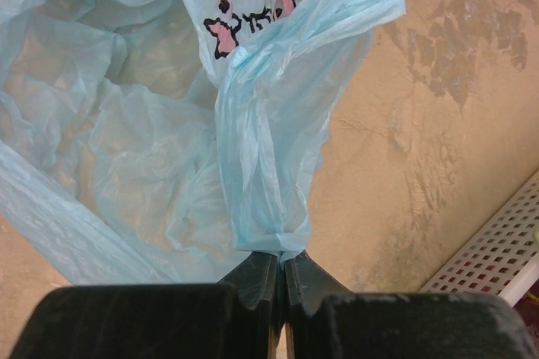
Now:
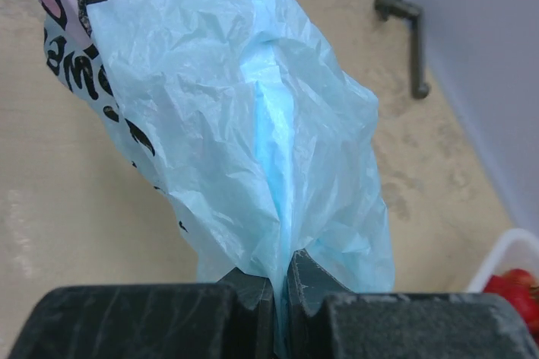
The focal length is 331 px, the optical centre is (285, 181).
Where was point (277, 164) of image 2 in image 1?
moved
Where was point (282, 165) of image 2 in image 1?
moved
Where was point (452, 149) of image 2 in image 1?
out of view
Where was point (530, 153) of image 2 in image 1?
out of view
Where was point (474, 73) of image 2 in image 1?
out of view
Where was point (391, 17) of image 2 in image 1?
out of view
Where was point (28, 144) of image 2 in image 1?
out of view
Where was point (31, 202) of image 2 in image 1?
out of view
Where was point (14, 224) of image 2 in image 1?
out of view
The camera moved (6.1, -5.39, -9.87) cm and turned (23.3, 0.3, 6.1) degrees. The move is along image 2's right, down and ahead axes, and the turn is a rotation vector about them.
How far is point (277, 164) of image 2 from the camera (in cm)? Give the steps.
Same point in image 1: it moved, so can't triangulate
Depth ≈ 11.5 cm
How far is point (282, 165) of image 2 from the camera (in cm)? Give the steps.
Same point in image 1: it moved, so can't triangulate
Depth ≈ 11.5 cm
